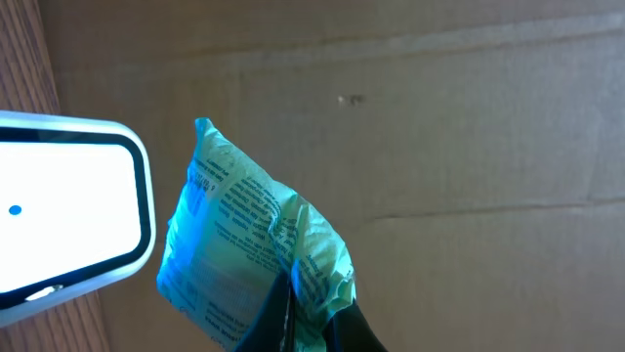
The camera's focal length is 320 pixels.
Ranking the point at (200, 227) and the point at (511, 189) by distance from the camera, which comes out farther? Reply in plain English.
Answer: The point at (511, 189) is further away.
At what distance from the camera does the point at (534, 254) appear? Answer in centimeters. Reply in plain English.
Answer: The depth is 26.4 cm.
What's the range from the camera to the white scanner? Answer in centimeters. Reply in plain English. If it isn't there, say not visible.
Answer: About 15.0 cm.
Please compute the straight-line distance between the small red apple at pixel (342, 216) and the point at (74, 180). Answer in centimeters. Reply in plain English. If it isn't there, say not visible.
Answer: not visible
